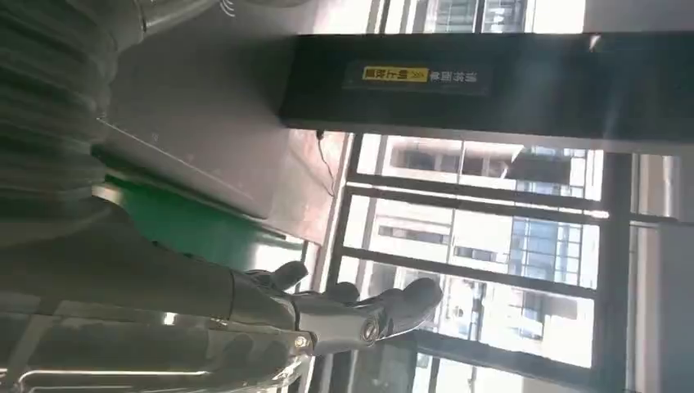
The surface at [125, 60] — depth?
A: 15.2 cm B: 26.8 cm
B

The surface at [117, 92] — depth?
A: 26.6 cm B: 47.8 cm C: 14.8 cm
A

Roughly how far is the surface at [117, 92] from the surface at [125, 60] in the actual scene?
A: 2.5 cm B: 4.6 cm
A

